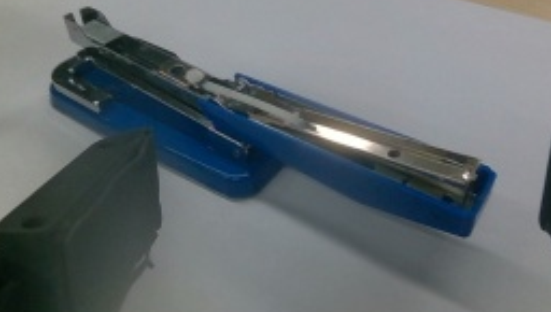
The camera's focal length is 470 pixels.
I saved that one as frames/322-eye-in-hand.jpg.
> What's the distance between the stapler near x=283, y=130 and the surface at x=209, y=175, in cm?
about 4.0 centimetres
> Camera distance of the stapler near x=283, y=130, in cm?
about 17.4 centimetres
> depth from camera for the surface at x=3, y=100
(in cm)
about 25.3 centimetres
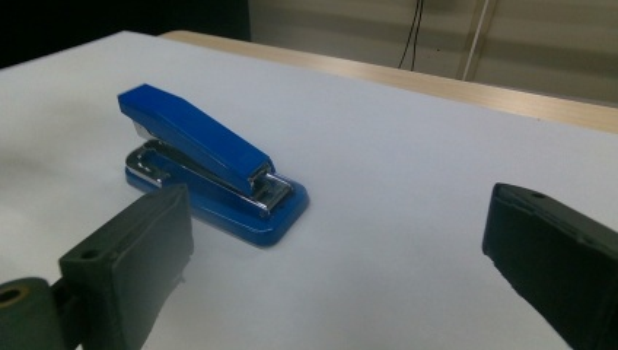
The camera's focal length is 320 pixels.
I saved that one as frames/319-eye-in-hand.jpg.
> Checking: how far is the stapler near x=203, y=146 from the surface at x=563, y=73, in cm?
about 143.0 centimetres
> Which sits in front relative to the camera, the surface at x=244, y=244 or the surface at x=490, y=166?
the surface at x=244, y=244
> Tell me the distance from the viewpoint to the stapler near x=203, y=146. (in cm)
about 18.2 centimetres
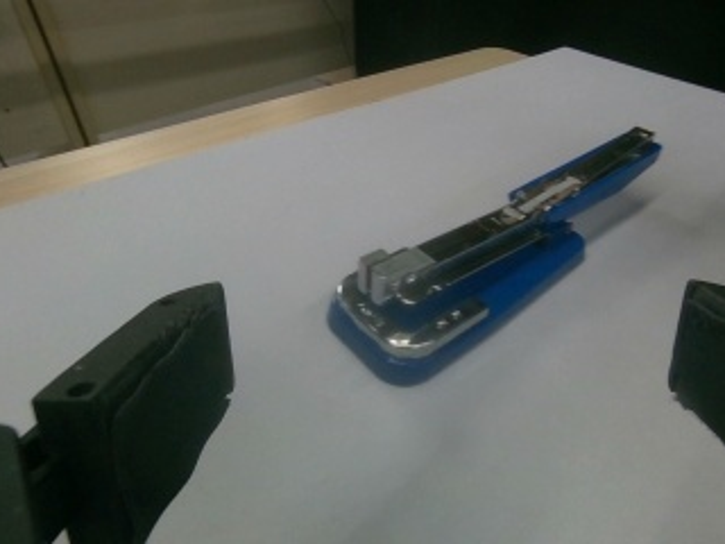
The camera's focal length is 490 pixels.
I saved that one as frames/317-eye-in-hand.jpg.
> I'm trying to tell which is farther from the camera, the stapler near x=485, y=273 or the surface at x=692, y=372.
the stapler near x=485, y=273
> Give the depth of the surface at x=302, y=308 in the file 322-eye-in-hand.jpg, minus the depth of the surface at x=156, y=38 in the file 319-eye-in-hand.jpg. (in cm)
-32.5 centimetres
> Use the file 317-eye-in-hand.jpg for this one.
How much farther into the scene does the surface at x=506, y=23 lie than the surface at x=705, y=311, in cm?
about 94.4 centimetres
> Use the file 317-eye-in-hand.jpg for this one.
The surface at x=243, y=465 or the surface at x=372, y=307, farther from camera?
the surface at x=372, y=307
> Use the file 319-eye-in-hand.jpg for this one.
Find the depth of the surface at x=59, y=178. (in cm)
about 23.4 centimetres
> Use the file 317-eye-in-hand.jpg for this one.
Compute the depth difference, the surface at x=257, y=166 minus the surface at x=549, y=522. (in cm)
about 17.3 centimetres
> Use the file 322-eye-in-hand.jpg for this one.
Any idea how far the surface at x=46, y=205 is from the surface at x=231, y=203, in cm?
about 12.4 centimetres
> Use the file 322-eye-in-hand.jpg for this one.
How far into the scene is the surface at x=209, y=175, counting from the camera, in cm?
about 19.4 centimetres
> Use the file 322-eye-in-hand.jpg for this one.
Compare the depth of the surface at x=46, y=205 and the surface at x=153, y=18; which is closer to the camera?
the surface at x=46, y=205
